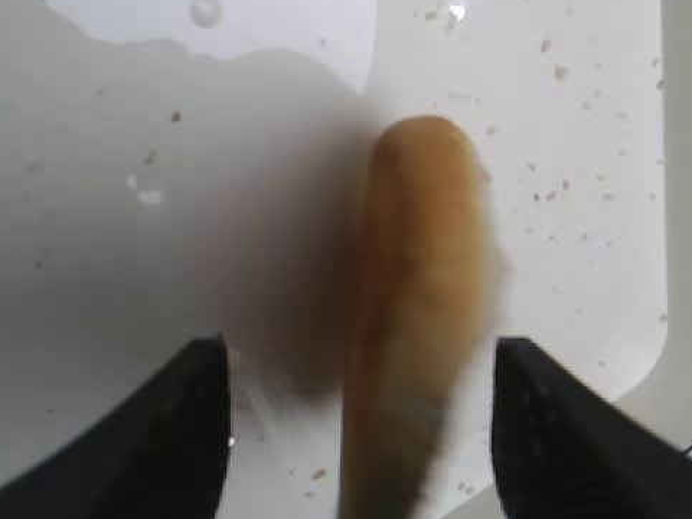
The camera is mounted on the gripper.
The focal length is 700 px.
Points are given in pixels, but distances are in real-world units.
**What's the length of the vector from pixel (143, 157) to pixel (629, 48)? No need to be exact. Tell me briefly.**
My estimate is 0.13 m.

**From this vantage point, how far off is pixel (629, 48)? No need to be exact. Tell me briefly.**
0.18 m from the camera.

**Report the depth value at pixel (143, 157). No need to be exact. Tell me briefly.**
That's 0.14 m.

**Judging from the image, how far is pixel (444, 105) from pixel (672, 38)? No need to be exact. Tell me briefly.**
Estimated: 0.07 m.

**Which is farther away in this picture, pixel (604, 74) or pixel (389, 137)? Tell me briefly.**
Pixel (604, 74) is further.

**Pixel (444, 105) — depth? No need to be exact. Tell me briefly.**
Pixel (444, 105) sits about 0.16 m away.

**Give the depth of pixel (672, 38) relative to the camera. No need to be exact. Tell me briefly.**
0.19 m.

